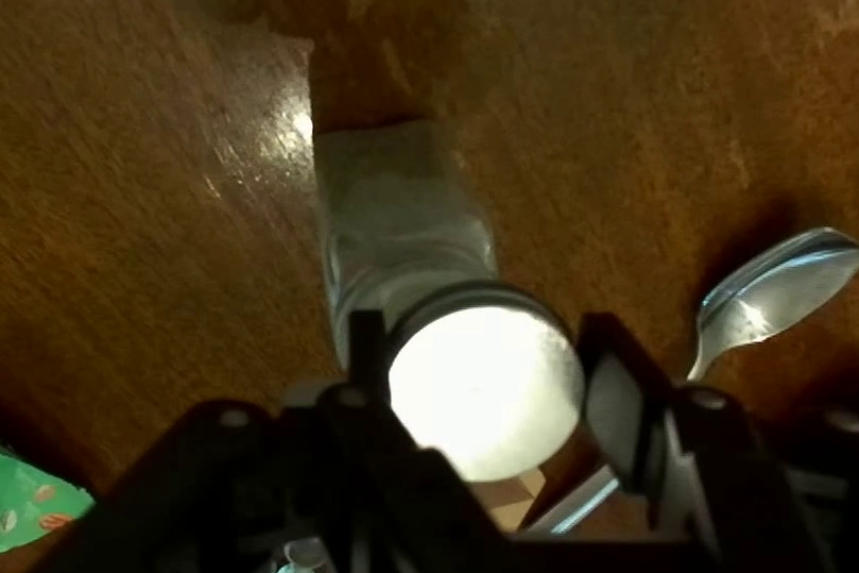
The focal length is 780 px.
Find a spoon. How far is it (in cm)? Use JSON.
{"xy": [782, 286], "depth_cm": 27.6}
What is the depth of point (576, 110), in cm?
26.0
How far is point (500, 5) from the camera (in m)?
0.242
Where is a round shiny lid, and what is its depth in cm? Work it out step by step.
Pixel: (484, 371)
Edges: (428, 302), (545, 459)
Span in pixels = √((545 − 428)² + (459 − 302)²) = 196 px
Actual span ≈ 4.1 cm
Depth = focal length × actual span / span in pixels = 780 × 4.1 / 196 = 16.3 cm
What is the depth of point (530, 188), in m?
0.273
